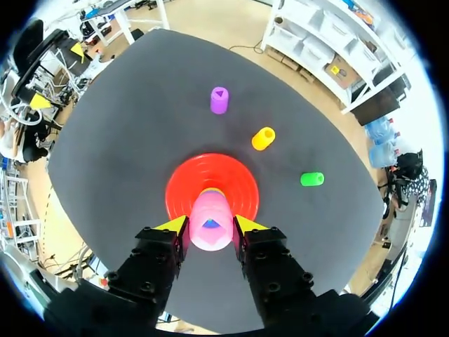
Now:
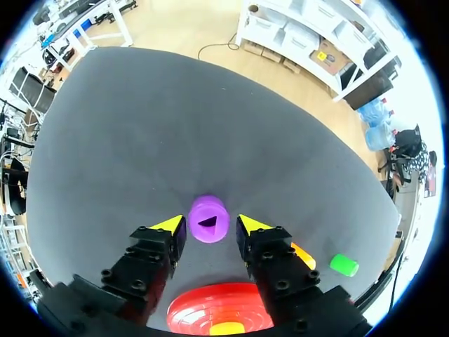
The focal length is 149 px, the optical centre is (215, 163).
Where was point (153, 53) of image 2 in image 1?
[202, 41]
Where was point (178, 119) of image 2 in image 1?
[213, 71]
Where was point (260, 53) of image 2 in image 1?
[280, 60]
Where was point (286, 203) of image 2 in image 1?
[261, 115]
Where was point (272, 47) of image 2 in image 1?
[291, 56]
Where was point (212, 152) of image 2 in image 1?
[226, 85]
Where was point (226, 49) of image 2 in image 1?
[251, 52]
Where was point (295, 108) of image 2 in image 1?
[274, 77]
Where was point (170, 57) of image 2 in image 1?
[212, 45]
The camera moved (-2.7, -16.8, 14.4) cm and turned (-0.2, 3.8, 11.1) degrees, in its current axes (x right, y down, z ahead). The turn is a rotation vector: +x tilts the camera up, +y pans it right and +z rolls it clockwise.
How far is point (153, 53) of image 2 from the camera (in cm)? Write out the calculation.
Same point in image 1: (202, 41)
Lens distortion: too large to triangulate
Depth ~ 17.7 cm
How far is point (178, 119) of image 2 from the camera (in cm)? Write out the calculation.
Same point in image 1: (213, 71)
Lens distortion: too large to triangulate
Depth ~ 16.3 cm
